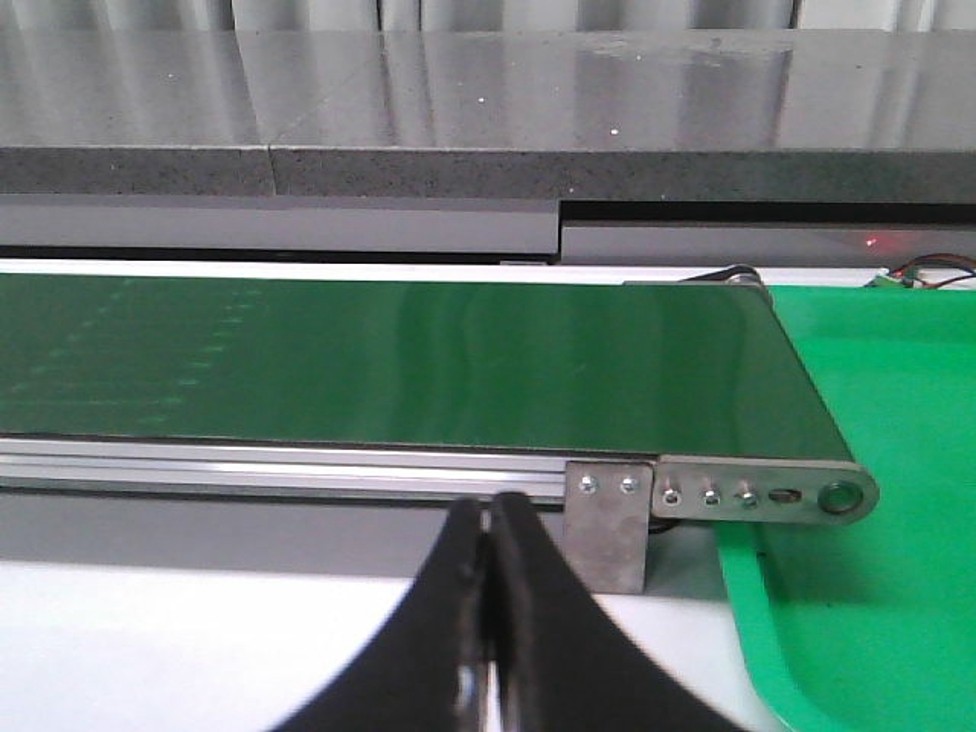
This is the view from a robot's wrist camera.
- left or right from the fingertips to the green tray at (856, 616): Right.
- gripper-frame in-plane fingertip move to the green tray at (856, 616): Right 14.4 cm, down 13.2 cm.
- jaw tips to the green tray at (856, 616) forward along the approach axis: 14.0 cm.
